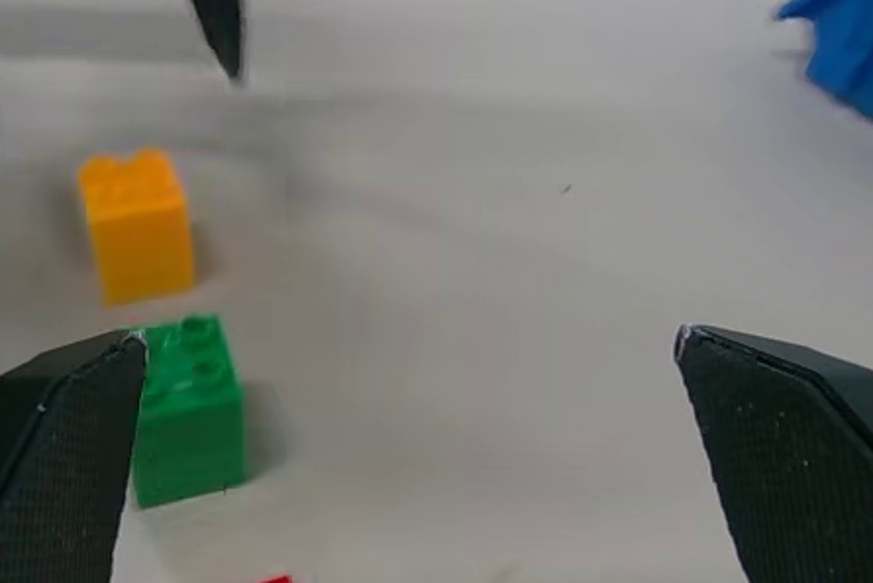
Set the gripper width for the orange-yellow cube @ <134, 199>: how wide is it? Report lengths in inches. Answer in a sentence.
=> To grasp the orange-yellow cube @ <134, 199>, the gripper must open about 1.2 inches.
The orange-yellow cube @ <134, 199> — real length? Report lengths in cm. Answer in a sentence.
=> From one end to the other, the orange-yellow cube @ <134, 199> is roughly 4.4 centimeters.
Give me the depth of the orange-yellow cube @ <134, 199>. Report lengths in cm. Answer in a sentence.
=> The range from the camera to the orange-yellow cube @ <134, 199> is 23.8 centimeters.
